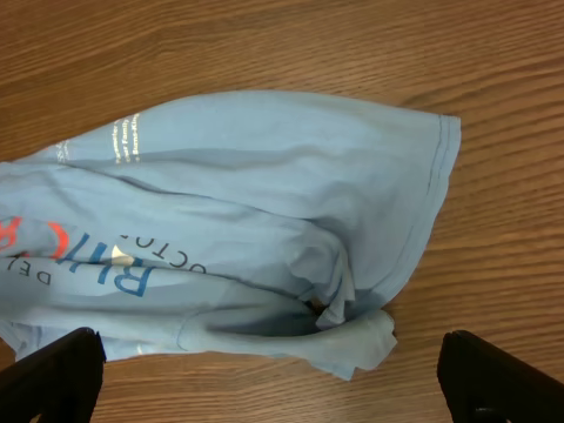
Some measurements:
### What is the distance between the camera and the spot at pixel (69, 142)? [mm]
322mm

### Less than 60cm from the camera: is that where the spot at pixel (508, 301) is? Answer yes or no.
yes

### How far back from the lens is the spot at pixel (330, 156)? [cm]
29.5cm

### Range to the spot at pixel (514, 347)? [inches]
11.6in

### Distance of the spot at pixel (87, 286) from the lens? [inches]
12.5in

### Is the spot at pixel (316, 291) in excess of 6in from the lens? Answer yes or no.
yes

